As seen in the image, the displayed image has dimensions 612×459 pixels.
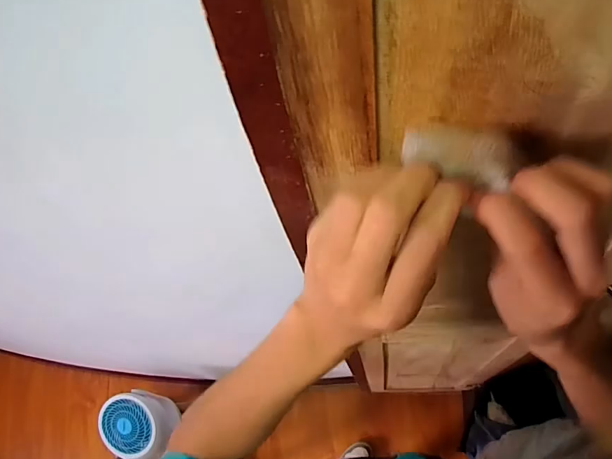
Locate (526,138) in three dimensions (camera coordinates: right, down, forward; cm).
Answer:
(13.4, -5.2, 23.3)

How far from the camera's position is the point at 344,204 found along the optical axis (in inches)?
7.89

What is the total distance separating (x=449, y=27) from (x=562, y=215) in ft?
0.341

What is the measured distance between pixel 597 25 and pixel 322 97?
0.474 feet

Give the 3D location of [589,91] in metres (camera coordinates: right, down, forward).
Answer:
(0.151, -0.069, 0.184)

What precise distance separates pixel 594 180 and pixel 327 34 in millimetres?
147

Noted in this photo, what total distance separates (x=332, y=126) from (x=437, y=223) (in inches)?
3.20

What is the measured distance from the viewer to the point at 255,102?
8.73 inches

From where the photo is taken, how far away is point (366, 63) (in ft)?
0.618

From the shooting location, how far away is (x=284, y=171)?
0.275 m

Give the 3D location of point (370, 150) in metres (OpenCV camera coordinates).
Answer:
(0.037, -0.046, 0.245)

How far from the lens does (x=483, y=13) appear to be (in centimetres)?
15.9

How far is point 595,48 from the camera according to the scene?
0.527 feet

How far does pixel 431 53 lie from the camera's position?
0.607 ft

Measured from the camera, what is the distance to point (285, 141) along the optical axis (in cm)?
24.7

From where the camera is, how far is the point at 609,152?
224 mm
